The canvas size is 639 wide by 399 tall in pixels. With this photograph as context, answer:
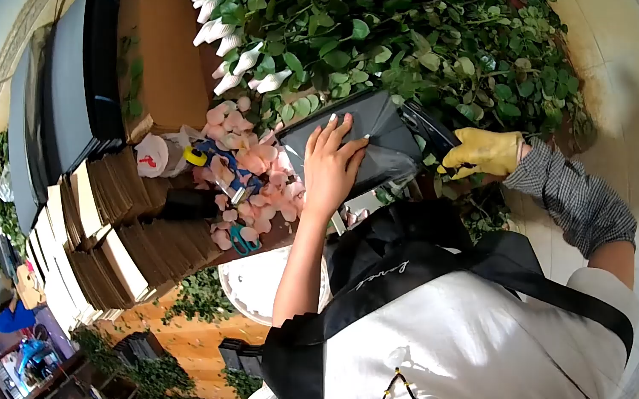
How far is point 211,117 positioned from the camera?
1.983 feet

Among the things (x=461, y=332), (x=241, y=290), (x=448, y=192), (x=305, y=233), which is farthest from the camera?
(x=241, y=290)

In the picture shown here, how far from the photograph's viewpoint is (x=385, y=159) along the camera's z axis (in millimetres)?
436

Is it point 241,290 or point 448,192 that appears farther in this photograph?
point 241,290

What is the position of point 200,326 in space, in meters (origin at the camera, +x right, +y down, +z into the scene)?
(-0.972, 1.014, 1.783)

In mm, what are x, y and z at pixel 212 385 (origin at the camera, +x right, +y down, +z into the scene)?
(-1045, 1755, 1868)

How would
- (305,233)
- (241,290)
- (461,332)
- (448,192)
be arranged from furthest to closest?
(241,290)
(448,192)
(305,233)
(461,332)

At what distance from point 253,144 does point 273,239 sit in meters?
0.25

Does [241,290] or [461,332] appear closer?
[461,332]

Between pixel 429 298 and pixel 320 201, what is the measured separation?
0.775 feet

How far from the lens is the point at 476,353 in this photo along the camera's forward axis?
5.89 inches

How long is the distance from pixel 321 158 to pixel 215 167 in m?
0.33

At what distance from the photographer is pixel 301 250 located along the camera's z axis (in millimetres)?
417

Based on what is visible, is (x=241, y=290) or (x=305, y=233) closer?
(x=305, y=233)

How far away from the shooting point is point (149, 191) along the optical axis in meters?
0.51

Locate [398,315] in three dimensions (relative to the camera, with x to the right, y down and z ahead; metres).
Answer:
(0.073, 0.107, 0.218)

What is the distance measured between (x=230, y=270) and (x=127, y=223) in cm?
85.8

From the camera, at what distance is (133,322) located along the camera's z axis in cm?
183.6

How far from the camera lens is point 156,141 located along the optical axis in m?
0.48

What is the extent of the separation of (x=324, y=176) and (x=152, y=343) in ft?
7.81

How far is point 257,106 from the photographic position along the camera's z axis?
612mm

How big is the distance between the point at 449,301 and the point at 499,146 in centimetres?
22.8

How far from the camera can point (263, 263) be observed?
1.19 meters
